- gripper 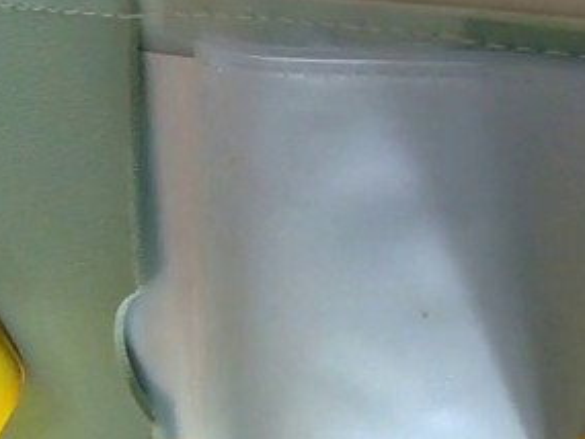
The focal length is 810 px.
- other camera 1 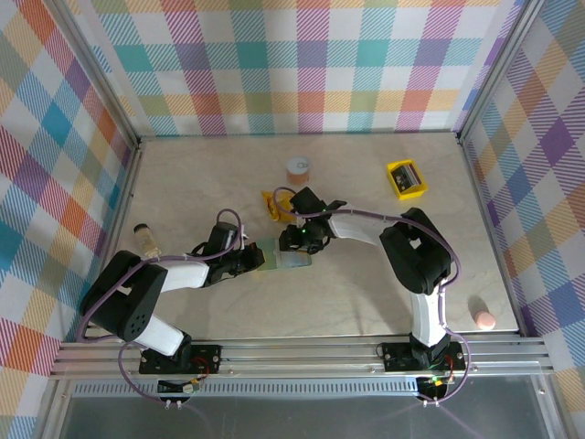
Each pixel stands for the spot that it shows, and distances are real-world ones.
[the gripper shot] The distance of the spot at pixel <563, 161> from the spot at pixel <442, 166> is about 1.3 cm.
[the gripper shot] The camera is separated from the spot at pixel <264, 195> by 9.0 cm.
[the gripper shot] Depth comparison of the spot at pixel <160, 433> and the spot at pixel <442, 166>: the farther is the spot at pixel <160, 433>.
